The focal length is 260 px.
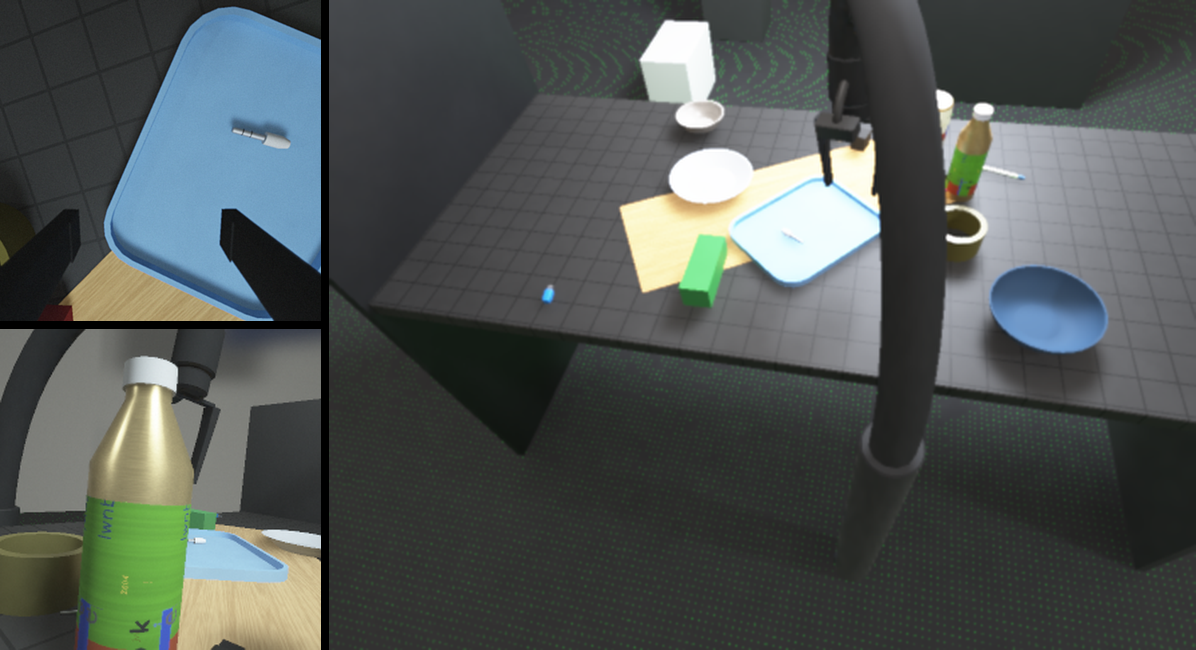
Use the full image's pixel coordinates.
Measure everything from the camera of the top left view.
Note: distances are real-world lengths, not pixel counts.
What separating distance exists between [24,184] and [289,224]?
0.889 feet

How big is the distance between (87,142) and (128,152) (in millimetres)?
43

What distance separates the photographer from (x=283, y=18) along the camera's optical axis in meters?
0.236

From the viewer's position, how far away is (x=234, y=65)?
23.8cm

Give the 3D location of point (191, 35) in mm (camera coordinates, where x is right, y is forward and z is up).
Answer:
(26, 225, 108)

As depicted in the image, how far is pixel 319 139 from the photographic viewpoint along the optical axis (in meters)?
0.244

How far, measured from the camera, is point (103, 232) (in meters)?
0.267

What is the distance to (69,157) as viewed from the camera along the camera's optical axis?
258mm

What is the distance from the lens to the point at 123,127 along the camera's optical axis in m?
0.252

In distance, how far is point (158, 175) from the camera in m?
0.253

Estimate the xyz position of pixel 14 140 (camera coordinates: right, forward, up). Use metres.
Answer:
(-0.153, 0.257, 0.021)

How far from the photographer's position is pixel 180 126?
24.7 cm
